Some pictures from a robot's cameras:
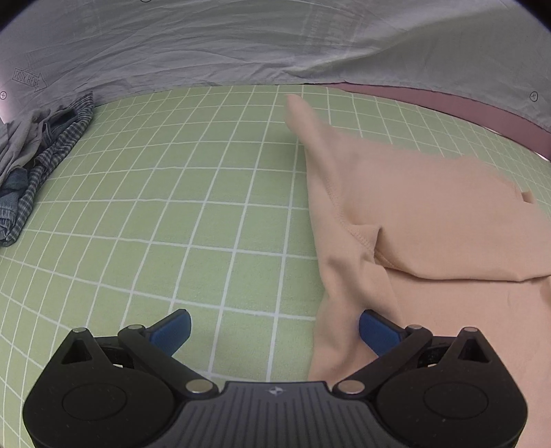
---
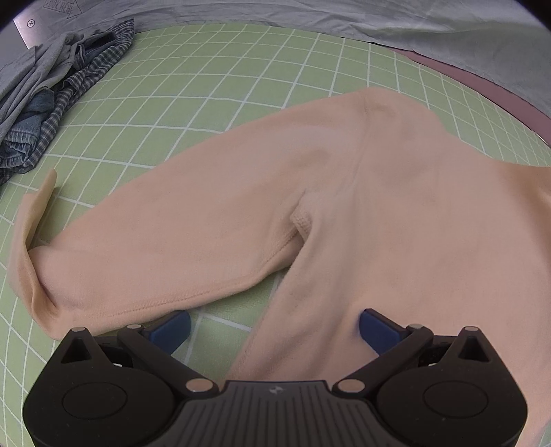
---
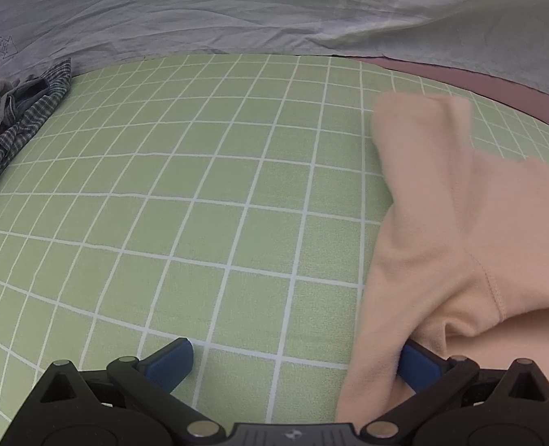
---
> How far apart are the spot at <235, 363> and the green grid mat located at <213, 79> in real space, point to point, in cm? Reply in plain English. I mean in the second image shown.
It's about 27.1 cm.
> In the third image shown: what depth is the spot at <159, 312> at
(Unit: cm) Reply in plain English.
It's roughly 15.8 cm from the lens.
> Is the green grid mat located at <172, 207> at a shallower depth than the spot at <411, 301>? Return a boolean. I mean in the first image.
False
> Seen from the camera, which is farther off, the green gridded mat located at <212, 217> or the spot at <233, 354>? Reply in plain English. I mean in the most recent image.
The green gridded mat located at <212, 217> is further away.
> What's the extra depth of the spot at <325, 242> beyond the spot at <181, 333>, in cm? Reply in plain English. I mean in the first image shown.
3.1 cm more distance.
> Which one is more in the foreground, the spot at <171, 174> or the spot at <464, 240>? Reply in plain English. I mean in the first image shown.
The spot at <464, 240> is closer to the camera.
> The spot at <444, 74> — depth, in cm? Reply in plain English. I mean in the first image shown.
Looks like 28.7 cm.
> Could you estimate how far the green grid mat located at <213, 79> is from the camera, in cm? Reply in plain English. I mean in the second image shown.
The green grid mat located at <213, 79> sits about 22.9 cm away.
